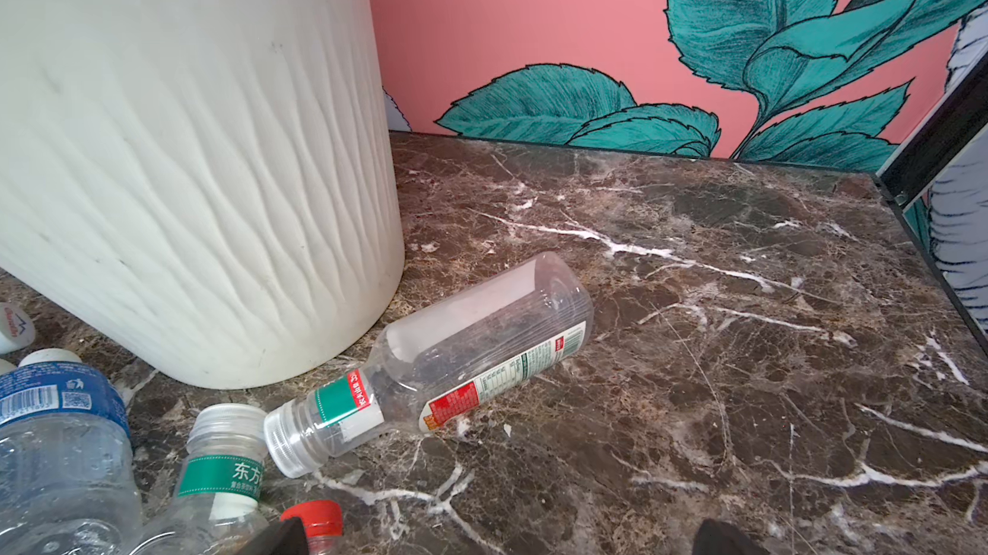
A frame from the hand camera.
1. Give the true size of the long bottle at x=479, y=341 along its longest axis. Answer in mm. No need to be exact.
200
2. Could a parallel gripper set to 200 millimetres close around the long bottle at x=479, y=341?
yes
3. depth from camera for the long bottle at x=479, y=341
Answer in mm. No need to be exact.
241
